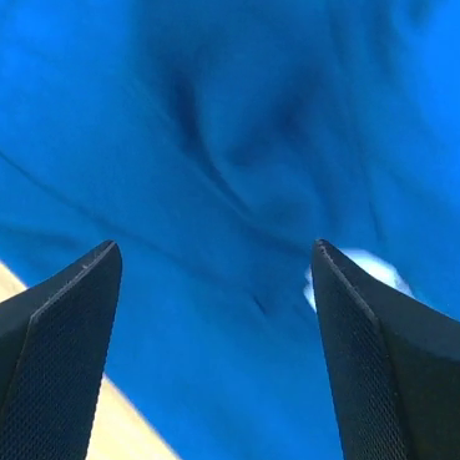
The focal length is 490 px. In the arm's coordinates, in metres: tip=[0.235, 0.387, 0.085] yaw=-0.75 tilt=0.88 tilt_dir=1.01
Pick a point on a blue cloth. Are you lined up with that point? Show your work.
Blue cloth: pixel (220, 77)
Where the gripper would land if it went straight down: (252, 230)
Error right in the image ≈ -0.013 m
Error up in the image ≈ 0.065 m
Image right, in the arm's axes = (cos(yaw), sin(yaw)) = (cos(-0.75), sin(-0.75)) = (0.732, -0.682)
Image up, in the arm's axes = (-sin(yaw), cos(yaw)) = (0.682, 0.732)
Move = error right × image right + error up × image up = -0.013 × (0.732, -0.682) + 0.065 × (0.682, 0.732) = (0.035, 0.056) m
New position = tip + move = (0.235, 0.387) + (0.035, 0.056) = (0.270, 0.443) m
Distance to move = √(0.035² + 0.056²) = 0.066 m
Lined up (within 0.02 m)? 0.066 ≥ 0.02, so no
